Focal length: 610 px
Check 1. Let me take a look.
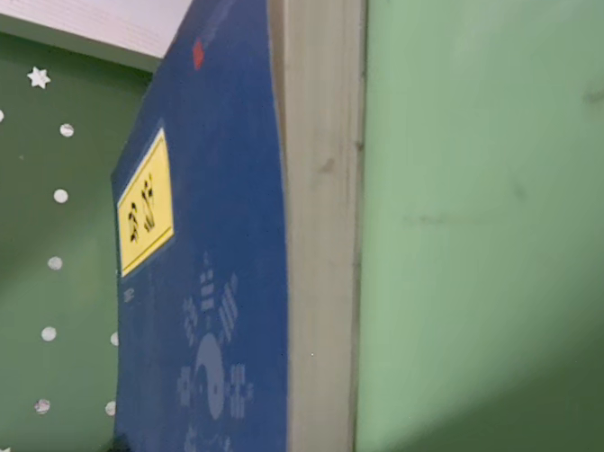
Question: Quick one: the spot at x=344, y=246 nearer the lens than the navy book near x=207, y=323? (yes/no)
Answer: yes

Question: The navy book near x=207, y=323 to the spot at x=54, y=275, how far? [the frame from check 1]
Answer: about 161mm

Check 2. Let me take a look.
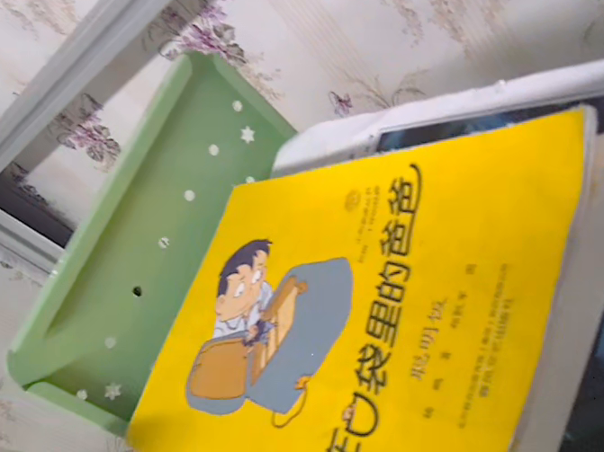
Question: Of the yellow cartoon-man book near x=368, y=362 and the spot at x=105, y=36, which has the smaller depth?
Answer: the yellow cartoon-man book near x=368, y=362

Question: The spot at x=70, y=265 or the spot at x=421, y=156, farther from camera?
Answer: the spot at x=70, y=265

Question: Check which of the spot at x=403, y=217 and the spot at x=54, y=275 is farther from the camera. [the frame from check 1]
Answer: the spot at x=54, y=275

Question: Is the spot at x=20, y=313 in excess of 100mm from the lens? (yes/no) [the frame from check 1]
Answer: yes

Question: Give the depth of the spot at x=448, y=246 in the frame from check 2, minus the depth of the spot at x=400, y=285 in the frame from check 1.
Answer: 105mm

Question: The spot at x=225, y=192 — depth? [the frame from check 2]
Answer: about 370mm

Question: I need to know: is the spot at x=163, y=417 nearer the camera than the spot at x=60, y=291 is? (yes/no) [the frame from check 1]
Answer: yes

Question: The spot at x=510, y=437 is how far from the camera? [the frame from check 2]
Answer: about 151mm

